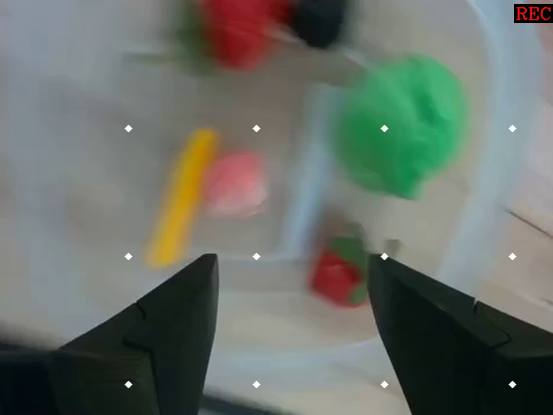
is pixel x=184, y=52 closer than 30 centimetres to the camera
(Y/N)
Y
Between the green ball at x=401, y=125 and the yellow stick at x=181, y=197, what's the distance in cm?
The actual distance between the green ball at x=401, y=125 and the yellow stick at x=181, y=197 is close to 10.2 centimetres.
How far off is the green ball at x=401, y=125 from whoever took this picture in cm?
The camera is separated from the green ball at x=401, y=125 by 14.7 centimetres.
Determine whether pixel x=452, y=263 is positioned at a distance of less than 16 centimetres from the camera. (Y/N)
N
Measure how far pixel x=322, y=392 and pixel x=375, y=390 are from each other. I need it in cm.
The distance separating pixel x=322, y=392 and pixel x=375, y=390 is roughly 3.7 centimetres.
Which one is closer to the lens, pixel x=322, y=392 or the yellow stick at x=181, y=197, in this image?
Between pixel x=322, y=392 and the yellow stick at x=181, y=197, the one closer to the camera is the yellow stick at x=181, y=197.
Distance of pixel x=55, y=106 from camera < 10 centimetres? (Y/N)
N
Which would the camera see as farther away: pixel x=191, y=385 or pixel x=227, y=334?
Between pixel x=191, y=385 and pixel x=227, y=334, the greater distance from the camera belongs to pixel x=227, y=334.
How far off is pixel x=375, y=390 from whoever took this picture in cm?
From the viewpoint of this photo, pixel x=375, y=390 is 25.6 centimetres away.
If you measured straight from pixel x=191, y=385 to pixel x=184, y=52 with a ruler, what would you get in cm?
As the crow flies, pixel x=191, y=385 to pixel x=184, y=52 is 12.6 centimetres.
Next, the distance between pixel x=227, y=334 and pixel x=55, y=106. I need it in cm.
Between pixel x=227, y=334 and pixel x=55, y=106, the distance is 14.8 centimetres.
